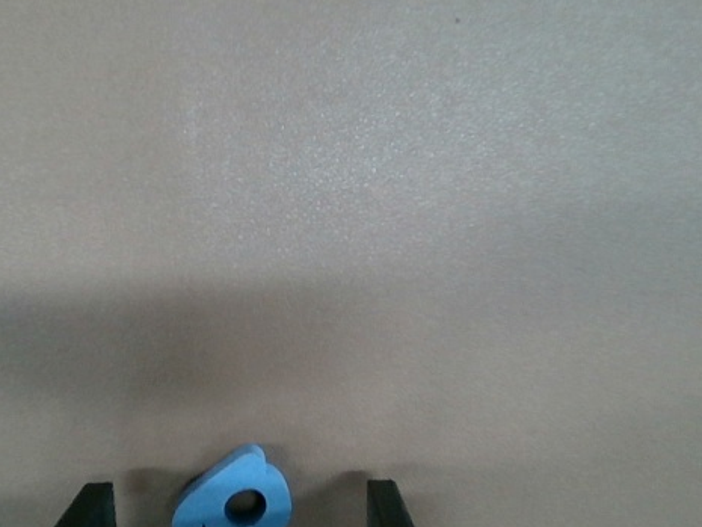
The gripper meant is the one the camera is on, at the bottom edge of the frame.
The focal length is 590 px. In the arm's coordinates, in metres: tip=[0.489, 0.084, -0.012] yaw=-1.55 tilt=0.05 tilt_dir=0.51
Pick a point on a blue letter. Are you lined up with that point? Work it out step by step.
Blue letter: at (233, 508)
Where the gripper would land: (239, 505)
Error right in the image ~ -0.001 m
Error up in the image ~ 0.002 m
Image right, in the arm's axes = (cos(yaw), sin(yaw)) = (cos(-1.55), sin(-1.55)) = (0.021, -1.000)
Image up, in the arm's axes = (-sin(yaw), cos(yaw)) = (1.000, 0.021)
Move = error right * image right + error up * image up = -0.001 * (0.021, -1.000) + 0.002 * (1.000, 0.021) = (0.002, 0.001) m
Target = tip + move = (0.489, 0.084) + (0.002, 0.001) = (0.491, 0.085) m
Distance to move = sqrt(0.002**2 + 0.001**2) = 0.002 m
Lined up (within 0.02 m)? 0.002 < 0.02, so yes
